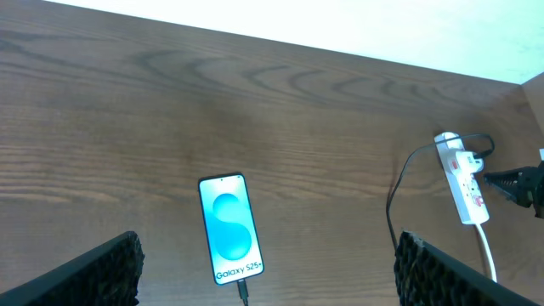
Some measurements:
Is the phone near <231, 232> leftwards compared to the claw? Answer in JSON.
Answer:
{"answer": true}
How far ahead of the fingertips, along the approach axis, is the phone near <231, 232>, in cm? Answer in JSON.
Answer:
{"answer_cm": 25.6}
